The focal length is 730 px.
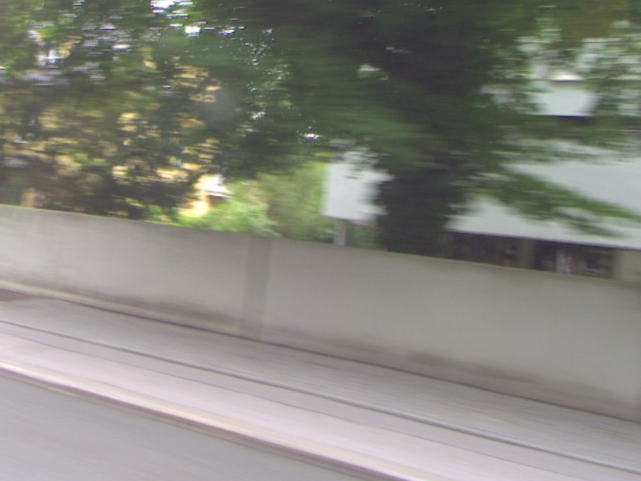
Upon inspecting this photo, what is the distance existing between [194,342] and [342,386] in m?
2.31

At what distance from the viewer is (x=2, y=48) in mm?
13570

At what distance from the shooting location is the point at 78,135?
14.2 metres

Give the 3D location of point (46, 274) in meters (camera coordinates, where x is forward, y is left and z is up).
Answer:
(11.75, 4.61, -0.57)

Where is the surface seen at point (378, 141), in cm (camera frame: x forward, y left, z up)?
(810, -58, 101)

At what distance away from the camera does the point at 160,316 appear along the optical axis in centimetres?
1098

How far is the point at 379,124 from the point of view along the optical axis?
7961 mm

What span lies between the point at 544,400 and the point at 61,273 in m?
7.34

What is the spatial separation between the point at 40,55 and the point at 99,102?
1494mm

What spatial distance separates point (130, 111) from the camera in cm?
1753

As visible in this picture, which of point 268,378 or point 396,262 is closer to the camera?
point 268,378

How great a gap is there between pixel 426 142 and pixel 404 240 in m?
2.10

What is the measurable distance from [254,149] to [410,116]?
7.81ft

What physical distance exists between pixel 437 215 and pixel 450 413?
404 cm

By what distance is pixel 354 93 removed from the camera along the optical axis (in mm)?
8488

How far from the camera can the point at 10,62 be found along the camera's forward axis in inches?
618

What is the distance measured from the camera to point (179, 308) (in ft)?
35.7

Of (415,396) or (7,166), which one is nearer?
(415,396)

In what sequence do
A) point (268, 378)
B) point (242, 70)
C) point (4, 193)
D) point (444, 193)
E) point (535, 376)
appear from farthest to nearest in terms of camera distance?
point (4, 193), point (444, 193), point (535, 376), point (268, 378), point (242, 70)

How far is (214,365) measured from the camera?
825 centimetres

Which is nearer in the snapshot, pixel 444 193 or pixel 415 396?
pixel 415 396

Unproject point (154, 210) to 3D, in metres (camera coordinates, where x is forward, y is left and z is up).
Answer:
(18.46, 4.27, 0.74)

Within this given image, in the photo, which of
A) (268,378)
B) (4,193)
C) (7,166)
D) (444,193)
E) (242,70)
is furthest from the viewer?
(7,166)
